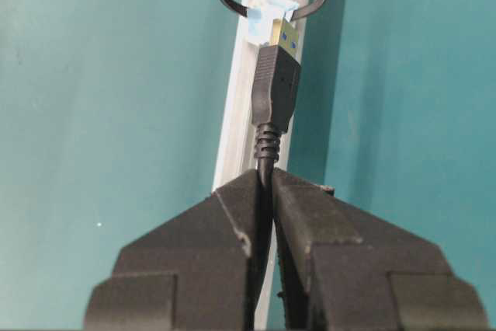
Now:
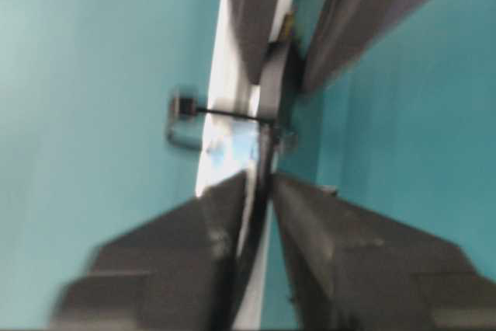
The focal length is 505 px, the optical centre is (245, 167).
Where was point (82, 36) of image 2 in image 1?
out of view
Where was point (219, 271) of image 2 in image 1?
on the gripper
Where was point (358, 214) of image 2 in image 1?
on the gripper
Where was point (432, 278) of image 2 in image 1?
on the gripper
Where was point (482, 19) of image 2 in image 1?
out of view
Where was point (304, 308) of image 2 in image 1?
on the gripper
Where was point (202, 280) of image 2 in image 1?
on the gripper
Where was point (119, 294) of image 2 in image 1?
on the gripper
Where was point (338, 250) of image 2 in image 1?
on the gripper
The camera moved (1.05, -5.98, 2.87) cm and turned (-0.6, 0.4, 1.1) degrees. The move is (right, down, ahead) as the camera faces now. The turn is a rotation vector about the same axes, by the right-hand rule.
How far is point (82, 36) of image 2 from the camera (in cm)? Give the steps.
In image 1: out of view, so can't triangulate
Depth ≈ 22.5 cm
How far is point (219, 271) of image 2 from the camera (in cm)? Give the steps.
In image 1: it moves with the camera, so can't triangulate
Depth ≈ 8.4 cm
